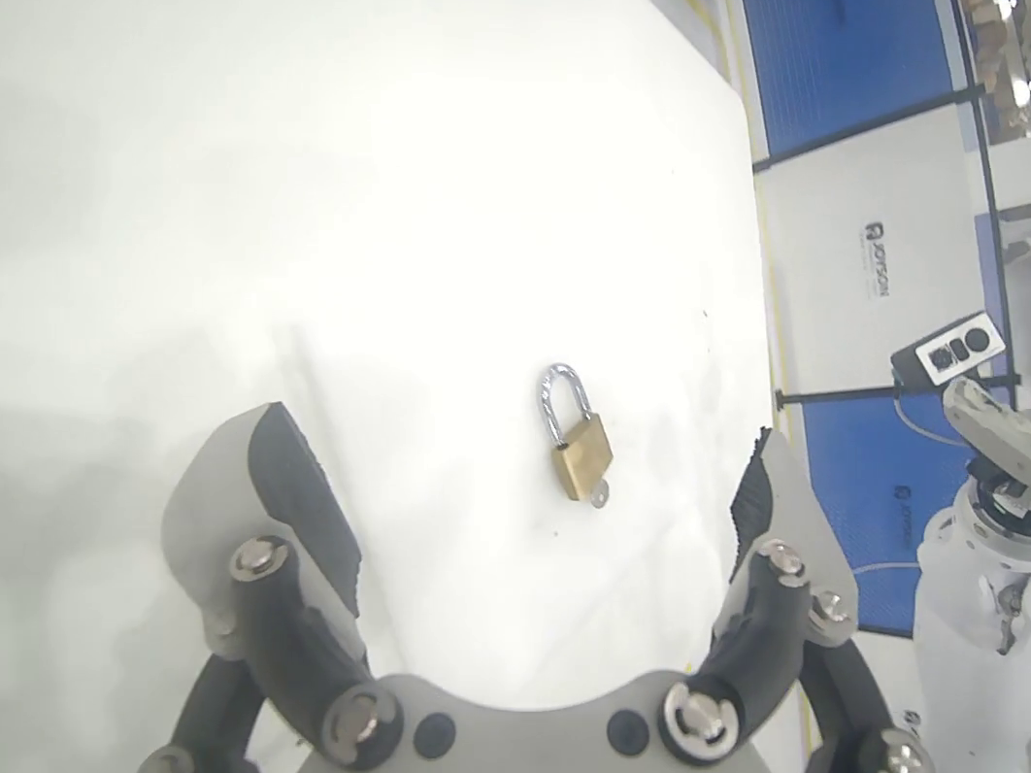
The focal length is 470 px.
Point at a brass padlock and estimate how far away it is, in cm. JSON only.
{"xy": [582, 453], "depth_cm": 27.7}
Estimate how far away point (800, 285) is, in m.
2.782
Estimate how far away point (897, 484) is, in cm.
263.4
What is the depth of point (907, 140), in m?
2.285
